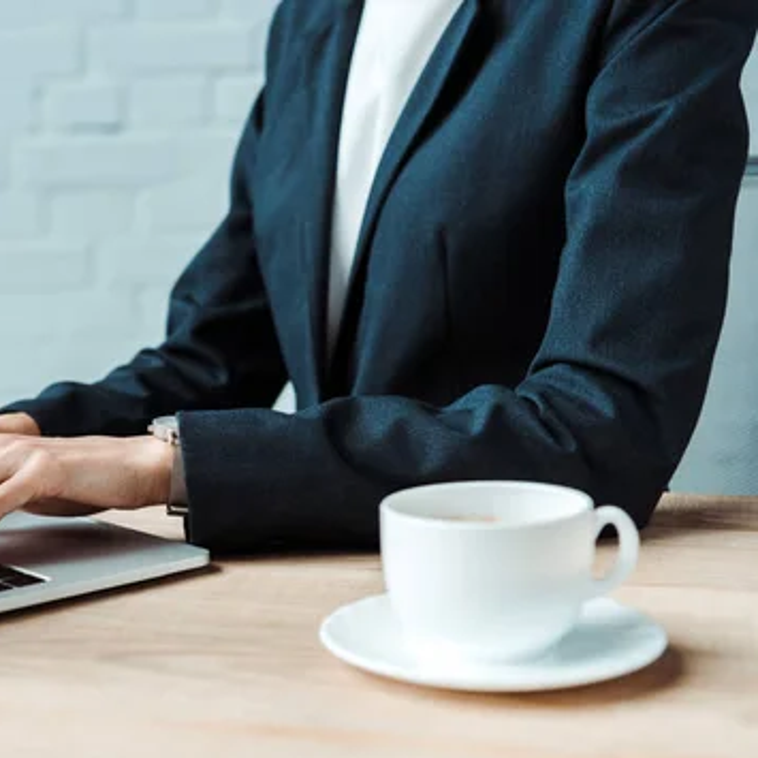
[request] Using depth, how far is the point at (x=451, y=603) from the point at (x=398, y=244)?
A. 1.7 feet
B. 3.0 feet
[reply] A.
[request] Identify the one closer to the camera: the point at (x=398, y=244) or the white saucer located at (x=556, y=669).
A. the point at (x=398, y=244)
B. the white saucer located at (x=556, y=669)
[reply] B.
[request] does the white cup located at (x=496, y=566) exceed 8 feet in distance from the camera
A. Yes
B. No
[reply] B.
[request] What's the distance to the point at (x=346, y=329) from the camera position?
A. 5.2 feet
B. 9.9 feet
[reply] A.
